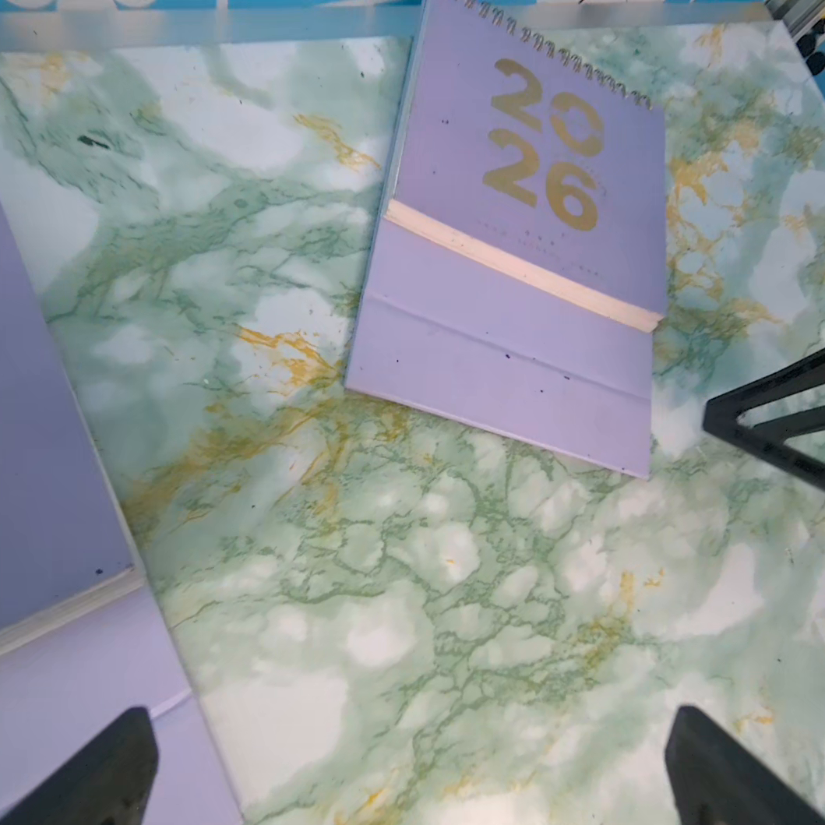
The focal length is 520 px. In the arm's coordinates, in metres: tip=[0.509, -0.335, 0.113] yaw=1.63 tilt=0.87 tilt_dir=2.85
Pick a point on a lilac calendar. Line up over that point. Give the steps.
Lilac calendar: at (513, 300)
Spot straight below the gripper: (300, 687)
Offset right in the picture ≈ 0.090 m
Offset up in the picture ≈ 0.154 m
Picture right, in the arm's axes = (cos(yaw), sin(yaw)) = (cos(1.63), sin(1.63)) = (-0.059, 0.998)
Picture up, in the arm's axes = (-sin(yaw), cos(yaw)) = (-0.998, -0.059)
Move = offset right * picture right + offset up * picture up = 0.090 * (-0.059, 0.998) + 0.154 * (-0.998, -0.059) = (-0.159, 0.081) m
Goal = tip + move = (0.509, -0.335) + (-0.159, 0.081) = (0.350, -0.254) m
Distance to move = sqrt((-0.159)^2 + 0.081^2) = 0.178 m
Lined up before the move (within 0.02 m)? 0.178 >= 0.02, so no
